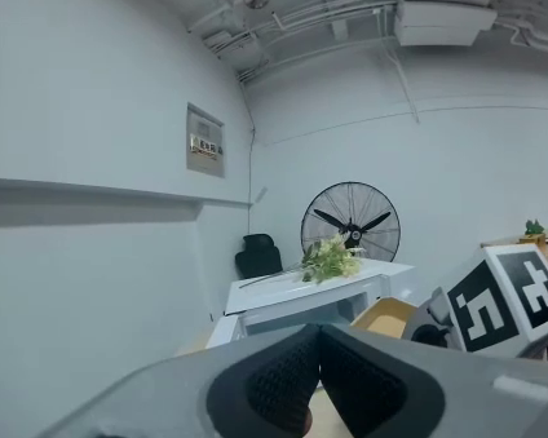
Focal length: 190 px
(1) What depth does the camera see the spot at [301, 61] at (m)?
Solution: Approximately 2.018 m
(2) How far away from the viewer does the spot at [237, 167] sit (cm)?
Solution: Approximately 199.7 cm
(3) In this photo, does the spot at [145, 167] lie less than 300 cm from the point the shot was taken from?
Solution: Yes
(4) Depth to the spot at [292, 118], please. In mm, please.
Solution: Approximately 2078 mm
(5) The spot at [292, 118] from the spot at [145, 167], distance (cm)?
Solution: Approximately 159.1 cm
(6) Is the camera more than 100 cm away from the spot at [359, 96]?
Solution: Yes
